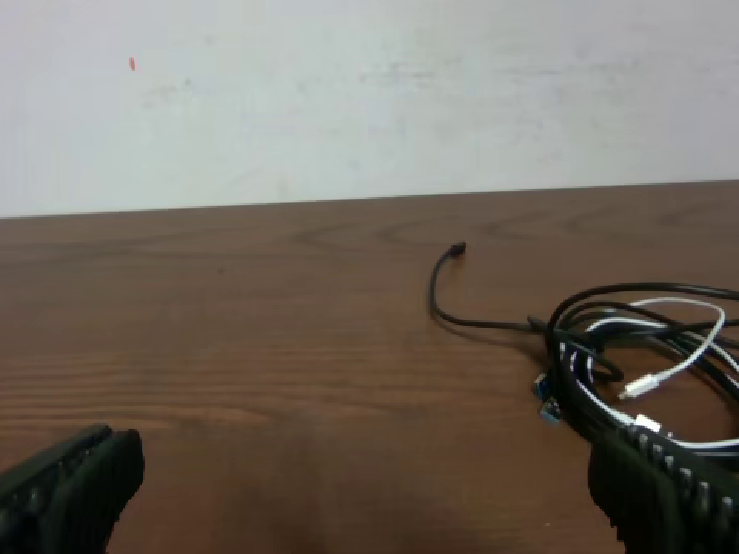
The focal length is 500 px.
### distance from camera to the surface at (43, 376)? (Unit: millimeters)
Approximately 362mm.

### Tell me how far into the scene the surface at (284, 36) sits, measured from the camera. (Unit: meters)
Approximately 0.510m.

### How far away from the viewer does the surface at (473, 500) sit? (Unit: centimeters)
Approximately 26.7cm.

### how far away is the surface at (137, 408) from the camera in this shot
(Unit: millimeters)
Approximately 332mm.

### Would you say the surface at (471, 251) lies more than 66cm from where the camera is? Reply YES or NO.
NO.

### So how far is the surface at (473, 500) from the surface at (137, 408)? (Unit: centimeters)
Approximately 22.3cm.

